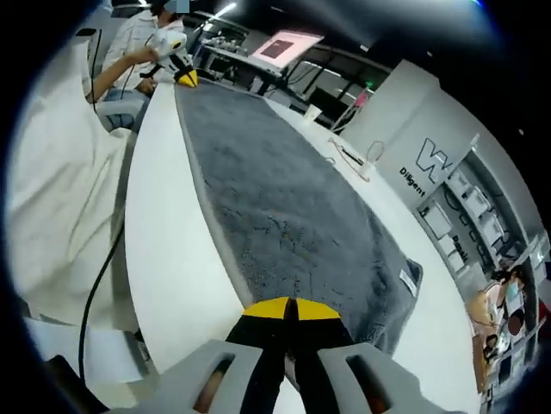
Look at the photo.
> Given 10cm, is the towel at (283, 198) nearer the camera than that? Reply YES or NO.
NO
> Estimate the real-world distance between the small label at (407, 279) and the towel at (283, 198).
about 25.0cm
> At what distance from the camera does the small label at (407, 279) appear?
about 24.8cm
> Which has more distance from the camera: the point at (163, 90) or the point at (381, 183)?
the point at (381, 183)
